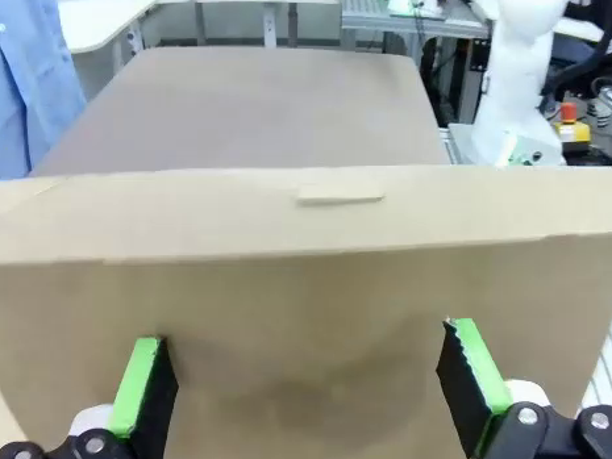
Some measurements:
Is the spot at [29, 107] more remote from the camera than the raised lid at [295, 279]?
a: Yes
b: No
a
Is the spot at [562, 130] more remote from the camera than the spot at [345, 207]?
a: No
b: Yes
b
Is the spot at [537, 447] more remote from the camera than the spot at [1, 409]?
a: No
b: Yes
a
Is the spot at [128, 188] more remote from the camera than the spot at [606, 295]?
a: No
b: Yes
a
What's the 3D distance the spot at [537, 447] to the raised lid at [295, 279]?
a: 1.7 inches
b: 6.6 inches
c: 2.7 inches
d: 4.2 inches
c
